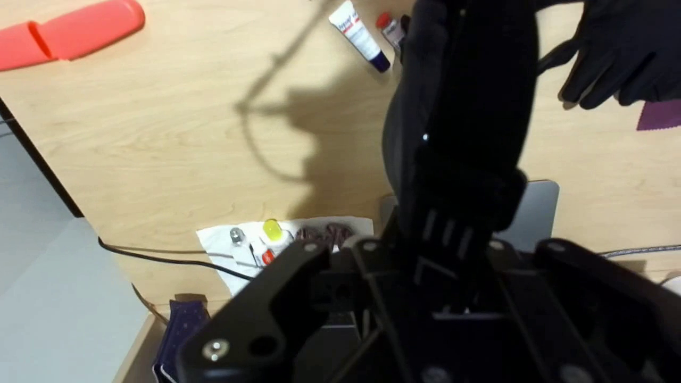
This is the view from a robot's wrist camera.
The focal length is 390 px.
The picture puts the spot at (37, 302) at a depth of 115.1 centimeters.
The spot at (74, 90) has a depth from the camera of 48.5 centimeters.
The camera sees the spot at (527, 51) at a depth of 9.4 centimeters.
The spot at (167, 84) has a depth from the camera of 47.6 centimeters.
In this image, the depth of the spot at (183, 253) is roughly 64.4 centimeters.
